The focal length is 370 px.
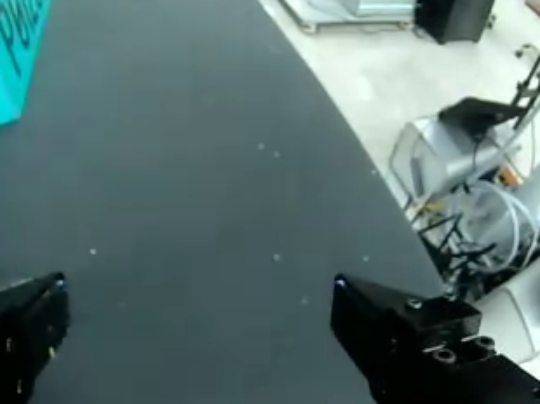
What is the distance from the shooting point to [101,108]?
38.3cm

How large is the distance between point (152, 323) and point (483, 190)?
0.937 m

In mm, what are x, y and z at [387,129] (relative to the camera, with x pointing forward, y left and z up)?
(1469, -499, 284)

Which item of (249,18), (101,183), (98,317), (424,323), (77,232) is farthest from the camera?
(249,18)

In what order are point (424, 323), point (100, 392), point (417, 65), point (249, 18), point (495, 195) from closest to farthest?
point (424, 323), point (100, 392), point (249, 18), point (495, 195), point (417, 65)

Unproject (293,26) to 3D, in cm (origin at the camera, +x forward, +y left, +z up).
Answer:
(184.2, -15.6, 93.5)

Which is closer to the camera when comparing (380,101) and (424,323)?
(424,323)

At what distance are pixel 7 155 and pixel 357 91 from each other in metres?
1.502

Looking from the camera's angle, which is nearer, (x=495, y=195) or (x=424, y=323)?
(x=424, y=323)

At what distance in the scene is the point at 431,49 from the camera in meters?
1.877

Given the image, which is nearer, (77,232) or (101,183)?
(77,232)

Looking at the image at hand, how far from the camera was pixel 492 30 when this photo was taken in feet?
7.136

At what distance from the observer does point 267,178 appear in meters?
0.350

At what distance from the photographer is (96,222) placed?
304 millimetres

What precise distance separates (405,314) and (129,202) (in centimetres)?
28.9

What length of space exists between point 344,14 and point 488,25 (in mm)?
1302

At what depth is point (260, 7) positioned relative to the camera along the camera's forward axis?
1.776 ft

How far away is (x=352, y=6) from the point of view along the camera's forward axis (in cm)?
178.9

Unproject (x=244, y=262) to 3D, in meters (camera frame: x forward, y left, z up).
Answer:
(0.302, 0.020, -0.050)

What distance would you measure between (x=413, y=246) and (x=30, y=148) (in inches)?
16.04

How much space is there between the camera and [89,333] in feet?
0.821

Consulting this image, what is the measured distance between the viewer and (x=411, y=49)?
1.850 m

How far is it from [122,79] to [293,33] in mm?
1598
